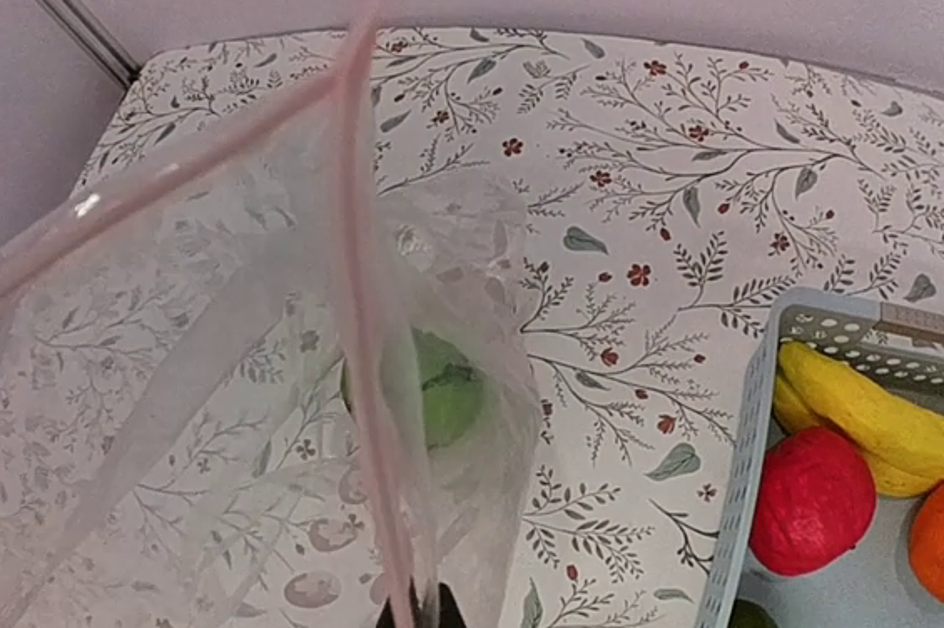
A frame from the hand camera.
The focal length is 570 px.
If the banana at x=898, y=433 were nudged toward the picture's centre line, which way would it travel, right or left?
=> left
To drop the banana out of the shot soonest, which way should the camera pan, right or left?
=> left
